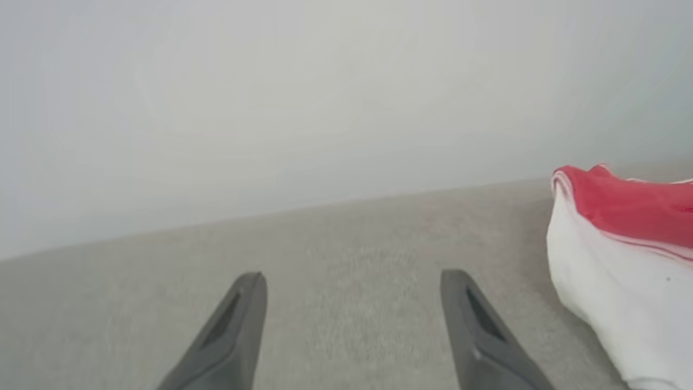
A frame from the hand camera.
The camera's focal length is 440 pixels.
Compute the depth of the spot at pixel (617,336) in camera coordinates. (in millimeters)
Around 185 millimeters.
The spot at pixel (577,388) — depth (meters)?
Around 0.177 meters.
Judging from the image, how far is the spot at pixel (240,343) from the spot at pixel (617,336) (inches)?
Around 6.9 inches.
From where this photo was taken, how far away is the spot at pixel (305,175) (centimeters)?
Around 49.7 centimeters.
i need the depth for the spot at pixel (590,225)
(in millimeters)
Around 252 millimeters.
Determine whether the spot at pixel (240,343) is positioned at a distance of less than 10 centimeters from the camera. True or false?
True.
